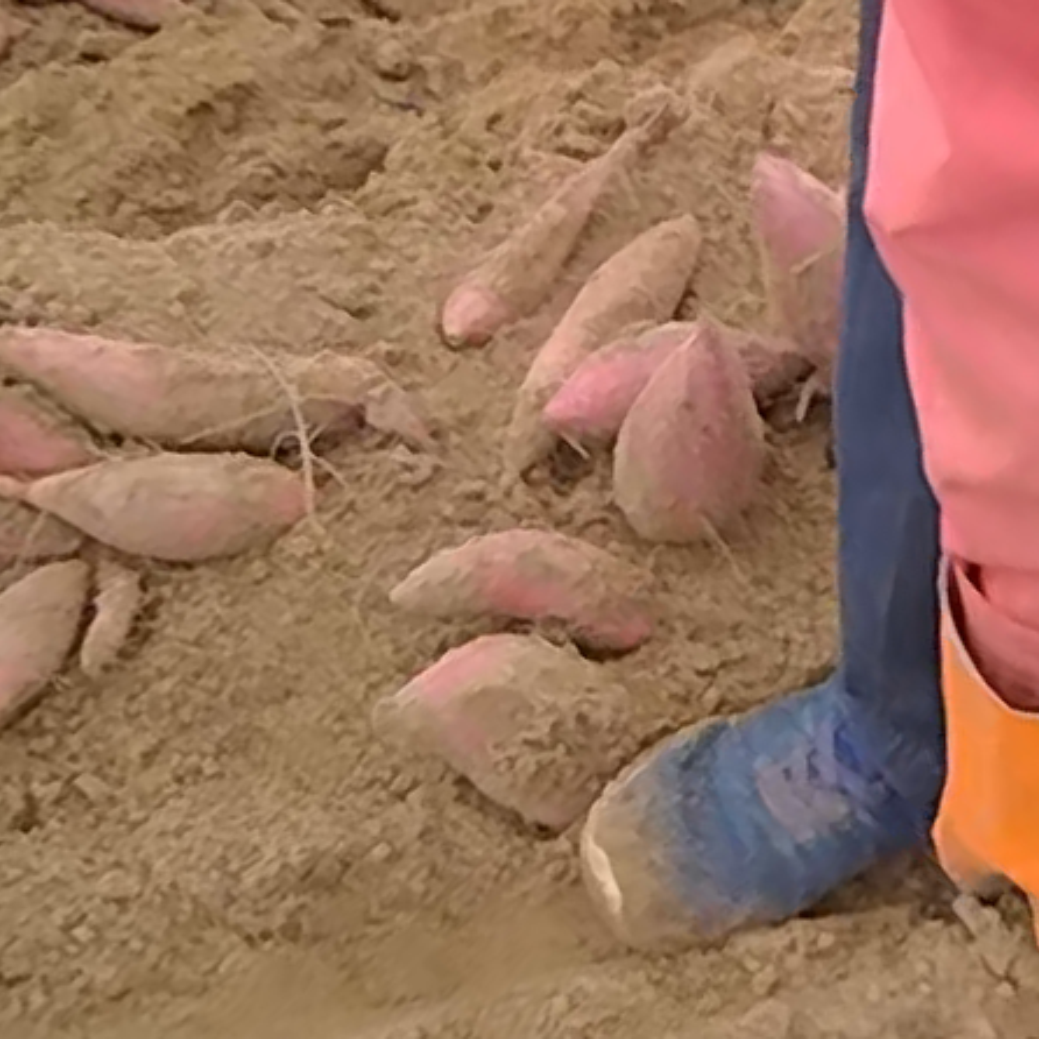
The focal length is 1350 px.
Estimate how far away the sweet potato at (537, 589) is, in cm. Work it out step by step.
Edge pixels: (400, 580), (652, 631)
Physical span ≈ 13.8 cm
Span in pixels = √((652 - 400)² + (631 - 580)²) = 257 px
Depth = focal length · physical span / span in pixels = 1350 · 13.8 / 257 = 72.5 cm
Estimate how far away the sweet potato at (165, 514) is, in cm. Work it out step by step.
Edge pixels: (26, 500), (307, 500)
Physical span ≈ 16.0 cm
Span in pixels = 307 - 26 = 281 px
Depth = focal length · physical span / span in pixels = 1350 · 16.0 / 281 = 76.9 cm
